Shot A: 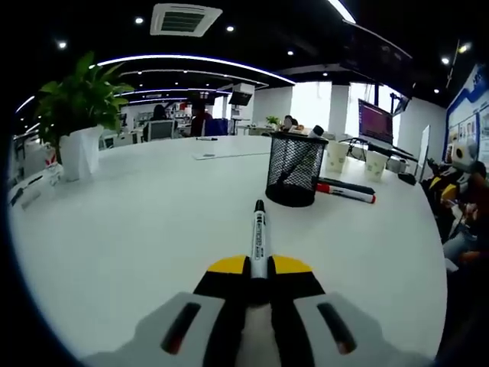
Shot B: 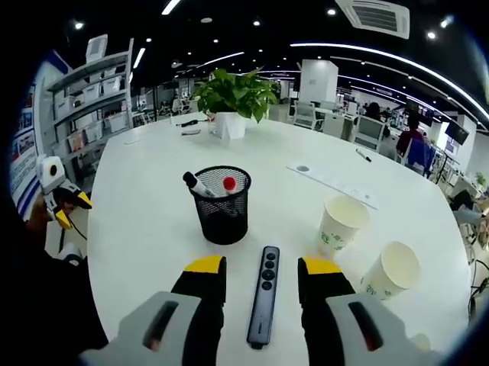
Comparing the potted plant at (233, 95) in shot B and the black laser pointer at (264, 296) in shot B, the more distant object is the potted plant.
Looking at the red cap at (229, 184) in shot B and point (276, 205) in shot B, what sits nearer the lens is the red cap at (229, 184) in shot B.
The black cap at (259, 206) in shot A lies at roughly 0.2 m from the camera.
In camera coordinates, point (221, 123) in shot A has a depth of 2.3 m.
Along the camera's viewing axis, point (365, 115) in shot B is 1.9 m out.
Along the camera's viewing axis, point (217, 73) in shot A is 4.4 m out.
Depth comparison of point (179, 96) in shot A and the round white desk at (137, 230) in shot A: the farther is point (179, 96) in shot A.
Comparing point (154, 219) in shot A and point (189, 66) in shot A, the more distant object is point (189, 66) in shot A.
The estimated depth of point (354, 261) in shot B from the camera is 0.2 m.
